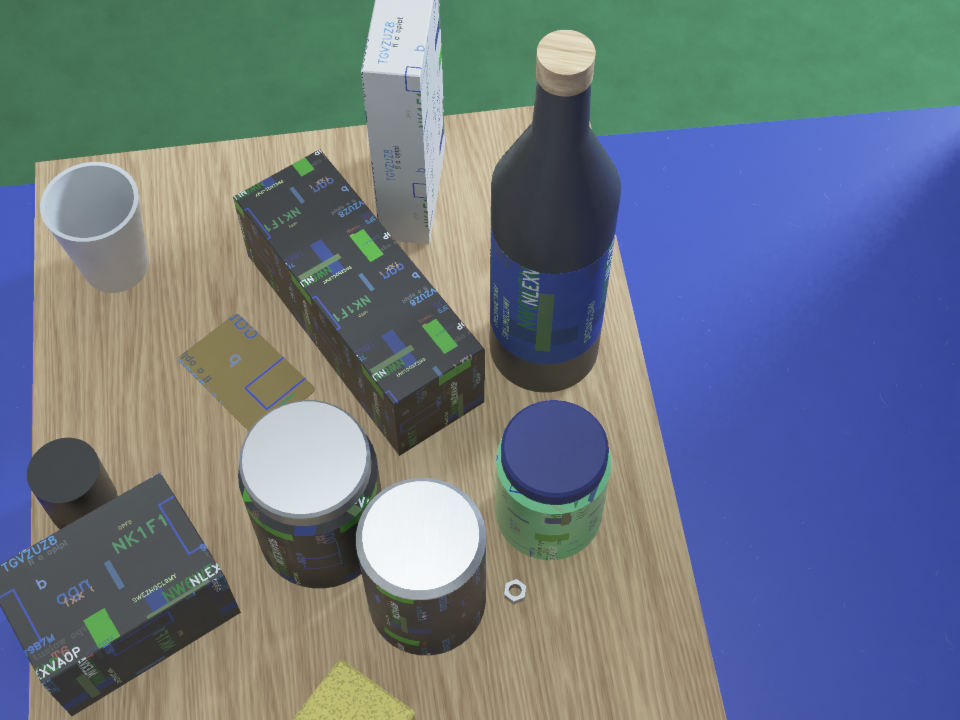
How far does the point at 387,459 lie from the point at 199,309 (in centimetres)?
18.0

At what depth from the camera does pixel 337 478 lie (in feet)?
2.679

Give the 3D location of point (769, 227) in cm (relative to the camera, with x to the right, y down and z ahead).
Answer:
(21.2, -9.7, 103.9)

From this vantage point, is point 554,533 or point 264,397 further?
point 264,397

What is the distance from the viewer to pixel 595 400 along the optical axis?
0.969m

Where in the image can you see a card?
[244, 371]

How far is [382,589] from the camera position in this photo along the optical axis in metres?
0.793

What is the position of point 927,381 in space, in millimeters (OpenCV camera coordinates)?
(307, 15, 976)

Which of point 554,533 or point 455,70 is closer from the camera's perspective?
point 554,533

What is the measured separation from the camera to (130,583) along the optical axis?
83.4cm

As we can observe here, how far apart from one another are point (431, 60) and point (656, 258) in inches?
8.83

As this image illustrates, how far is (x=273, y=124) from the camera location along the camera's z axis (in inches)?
73.81

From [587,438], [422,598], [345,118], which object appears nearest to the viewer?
[422,598]

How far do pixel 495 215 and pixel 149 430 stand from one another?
296 mm

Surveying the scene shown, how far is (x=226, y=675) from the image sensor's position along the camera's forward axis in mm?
876

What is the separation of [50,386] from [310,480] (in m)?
0.258

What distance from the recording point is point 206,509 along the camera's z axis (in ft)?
3.052

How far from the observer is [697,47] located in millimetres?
1938

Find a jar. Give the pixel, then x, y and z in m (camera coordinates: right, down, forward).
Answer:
[551, 479], at (0.042, 0.070, 0.830)
